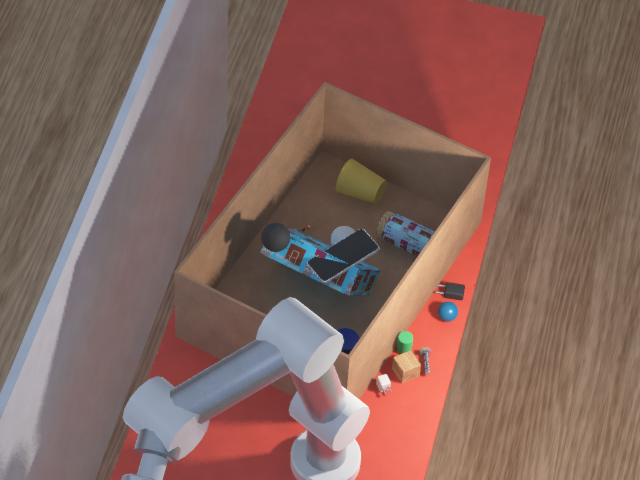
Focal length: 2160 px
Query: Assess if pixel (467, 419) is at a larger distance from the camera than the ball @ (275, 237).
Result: Yep.
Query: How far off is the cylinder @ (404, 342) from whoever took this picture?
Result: Roughly 441 cm.
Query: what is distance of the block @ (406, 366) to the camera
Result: Roughly 438 cm.
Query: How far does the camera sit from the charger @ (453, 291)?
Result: Roughly 453 cm.
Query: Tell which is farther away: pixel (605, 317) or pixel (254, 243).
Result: Pixel (605, 317).
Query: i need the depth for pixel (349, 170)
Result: Roughly 465 cm.
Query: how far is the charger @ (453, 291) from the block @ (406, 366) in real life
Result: Roughly 23 cm.
